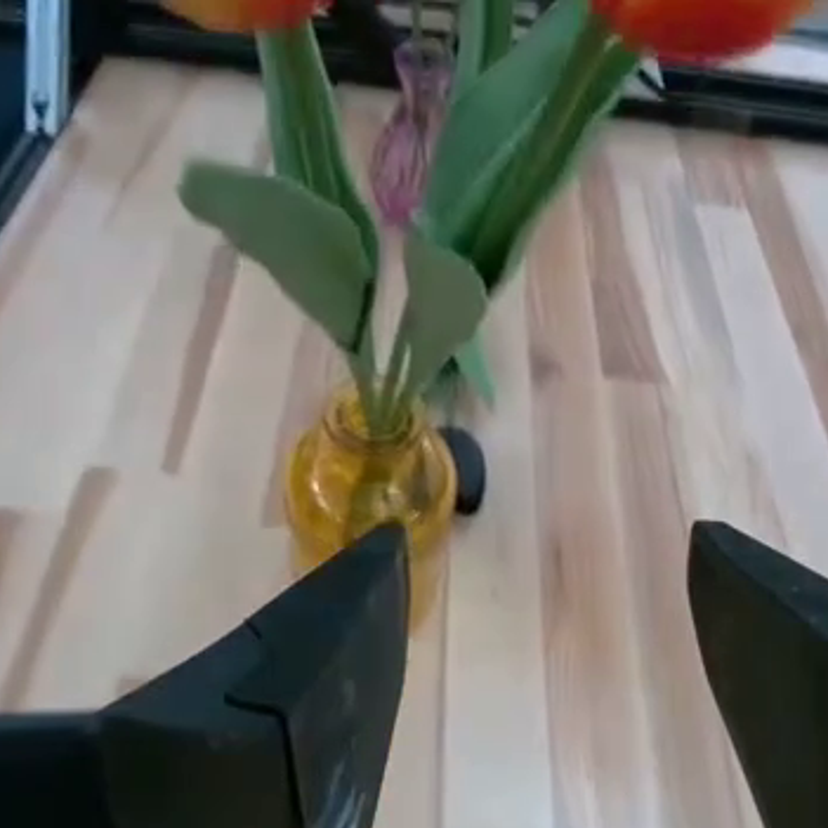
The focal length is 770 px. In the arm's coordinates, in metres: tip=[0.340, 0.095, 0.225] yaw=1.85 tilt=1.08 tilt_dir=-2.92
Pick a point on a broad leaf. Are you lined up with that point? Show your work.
Broad leaf: pixel (284, 225)
Where the gripper would land, going straight down: below the picture
Offset right in the picture ≈ -0.042 m
Offset up in the picture ≈ 0.040 m
Picture right, in the arm's axes = (cos(yaw), sin(yaw)) = (cos(1.85), sin(1.85)) = (-0.276, 0.961)
Picture up, in the arm's axes = (-sin(yaw), cos(yaw)) = (-0.961, -0.276)
Move = offset right × picture right + offset up × picture up = -0.042 × (-0.276, 0.961) + 0.040 × (-0.961, -0.276) = (-0.027, -0.051) m
New position = tip + move = (0.340, 0.095) + (-0.027, -0.051) = (0.313, 0.044) m
Length of the move = √((-0.027)² + (-0.051)²) = 0.058 m
Lined up (within 0.02 m)? 0.058 ≥ 0.02, so no
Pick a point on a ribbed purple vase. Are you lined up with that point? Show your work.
Ribbed purple vase: pixel (425, 69)
Where the gripper would land, going straight down: below the picture
Offset right in the picture ≈ -0.032 m
Offset up in the picture ≈ 0.377 m
Picture right, in the arm's axes = (cos(yaw), sin(yaw)) = (cos(1.85), sin(1.85)) = (-0.276, 0.961)
Picture up, in the arm's axes = (-sin(yaw), cos(yaw)) = (-0.961, -0.276)
Move = offset right × picture right + offset up × picture up = -0.032 × (-0.276, 0.961) + 0.377 × (-0.961, -0.276) = (-0.353, -0.135) m
New position = tip + move = (0.340, 0.095) + (-0.353, -0.135) = (-0.013, -0.040) m
Length of the move = √((-0.353)² + (-0.135)²) = 0.378 m
Lined up (within 0.02 m)? 0.378 ≥ 0.02, so no
